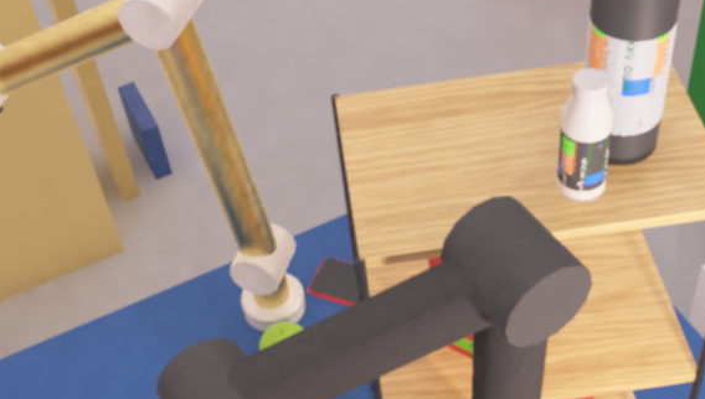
How far from the camera would you say the bottle located at column 585, row 138 is? No need to be exact.
=> Looks like 927 mm.
How far is the bottle located at column 585, row 138 to the surface at column 366, row 185? No need to be exact.
=> I'd say 220 mm.
how far away is the surface at column 366, row 185 from the camera in this shot
No need to be exact.
=> Roughly 1028 mm.
Compared with the surface at column 243, row 271, is the surface at column 467, row 102 farther from the camera?
=> no
